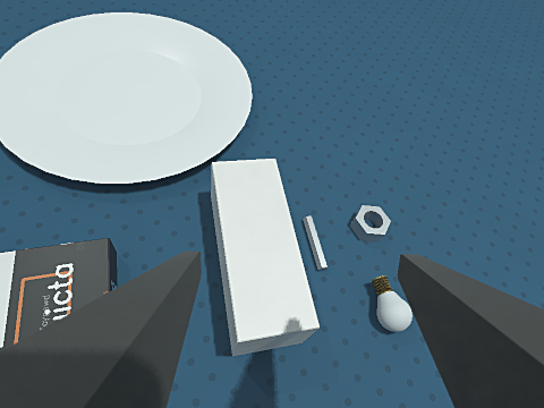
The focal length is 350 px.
The range from the camera to the bulb seen at (391, 306) is 0.23m.
The camera is separated from the plate seen at (118, 98) by 0.32m.
The nut seen at (375, 219) lies at roughly 0.29m from the camera.
The range from the camera to the spot at (237, 125) is 0.31m.
Of the block seen at (260, 258) and the spot at (460, 37), the one with the larger depth is the spot at (460, 37).
Seen from the camera, the spot at (41, 321) lies at a depth of 0.19m.
